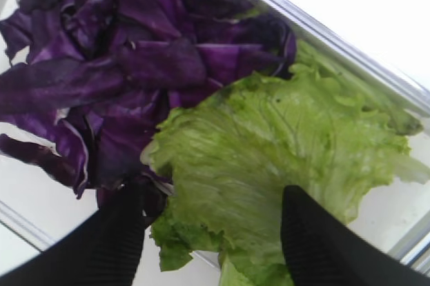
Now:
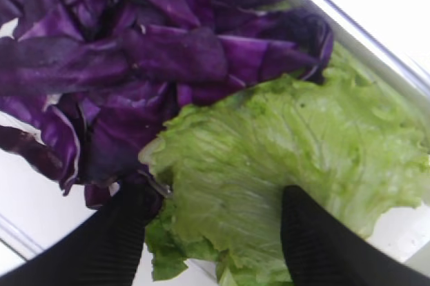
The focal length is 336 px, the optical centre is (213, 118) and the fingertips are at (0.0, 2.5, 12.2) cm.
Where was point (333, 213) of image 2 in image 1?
[314, 197]
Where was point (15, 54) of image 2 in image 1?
[27, 76]
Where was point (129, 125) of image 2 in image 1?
[129, 131]
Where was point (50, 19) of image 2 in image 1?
[54, 44]
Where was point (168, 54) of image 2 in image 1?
[155, 64]
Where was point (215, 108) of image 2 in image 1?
[198, 108]
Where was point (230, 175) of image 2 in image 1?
[219, 168]
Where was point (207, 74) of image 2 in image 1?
[188, 79]
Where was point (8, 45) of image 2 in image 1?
[21, 69]
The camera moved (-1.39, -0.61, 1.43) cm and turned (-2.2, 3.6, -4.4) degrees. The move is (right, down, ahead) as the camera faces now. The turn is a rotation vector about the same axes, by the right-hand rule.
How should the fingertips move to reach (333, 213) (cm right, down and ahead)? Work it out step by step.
In image 1: (314, 197)
Lens distortion: small
With the camera's turn undone = (314, 197) rotated by (2.2, -3.6, 4.4) degrees = (285, 189)
Shift in x = 285 - 333 = -48 px
Pixels from centre = 285 - 213 = 72 px
Depth = (focal length * move right - pixels from centre * move ahead) / shift = (336 * (-1.39) - 72 * 1.43) / (-48) = (-467.04 - 102.96) / (-48) = -570 / (-48) = 11.9 cm
Right of the camera = (x - centre x) * depth / focal length = (333 - 213) * 11.9 / 336 = 4.2 cm
Down from the camera = (y - centre y) * depth / focal length = (213 - 118) * 11.9 / 336 = 3.4 cm
Offset = (right, down, depth) - fingertips = (4.2, 3.4, 11.9) - (0.0, 2.5, 12.2) = (4.2, 0.9, -0.3) cm
Would closing now pinch that exact spot? maybe
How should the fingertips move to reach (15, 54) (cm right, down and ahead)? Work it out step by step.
In image 1: (27, 76)
Lens distortion: small
With the camera's turn undone = (27, 76) rotated by (2.2, -3.6, 4.4) degrees = (2, 45)
Shift in x = 2 - 15 = -13 px
Pixels from centre = 2 - 213 = -211 px
Depth = (focal length * move right - pixels from centre * move ahead) / shift = (336 * (-1.39) - (-211) * 1.43) / (-13) = (-467.04 - (-301.73)) / (-13) = -165.31 / (-13) = 12.7 cm
Right of the camera = (x - centre x) * depth / focal length = (15 - 213) * 12.7 / 336 = -7.5 cm
Down from the camera = (y - centre y) * depth / focal length = (54 - 118) * 12.7 / 336 = -2.4 cm
Offset = (right, down, depth) - fingertips = (-7.5, -2.4, 12.7) - (0.0, 2.5, 12.2) = (-7.5, -4.9, 0.5) cm
Would closing now pinch that exact spot? no
